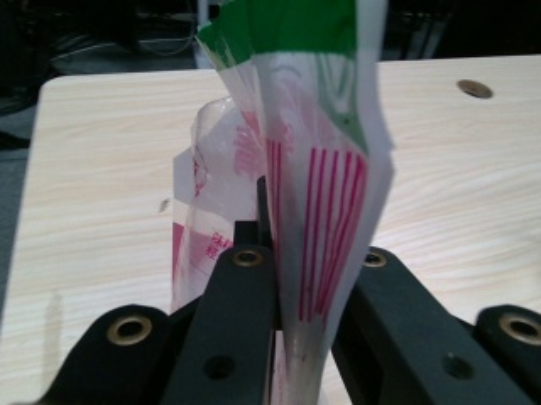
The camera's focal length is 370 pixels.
which of the spot at (230, 299) and the spot at (102, 211) does the camera see from farther away
spot at (102, 211)
Tell me how far it is between the spot at (465, 135) and the spot at (313, 292). Use cm.
43.5
Is the spot at (26, 93) farther from the camera than the spot at (313, 292)? True or false?
True.
What depth does the camera see the spot at (501, 302) at (cm)?
28.6
